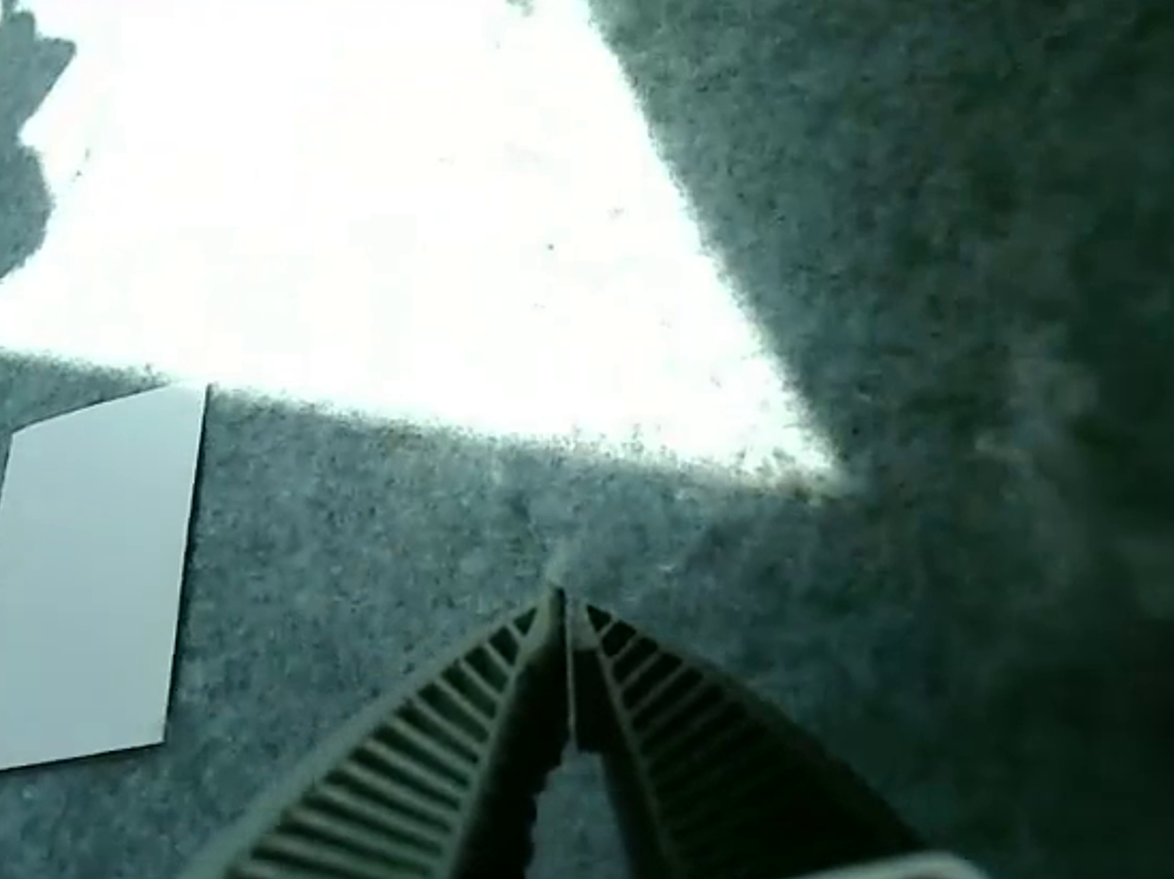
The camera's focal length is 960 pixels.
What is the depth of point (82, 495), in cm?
23.6
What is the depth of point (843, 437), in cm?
16.9
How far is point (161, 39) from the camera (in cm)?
28.8
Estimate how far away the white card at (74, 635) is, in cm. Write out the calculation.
Actual span ≈ 8.6 cm
Edge pixels: (59, 762), (103, 403)
Span in the image = √((103 - 59)² + (762 - 403)²) = 362 px
Distance from the camera = focal length × actual span / span in the image = 960 × 8.6 / 362 = 22.8 cm
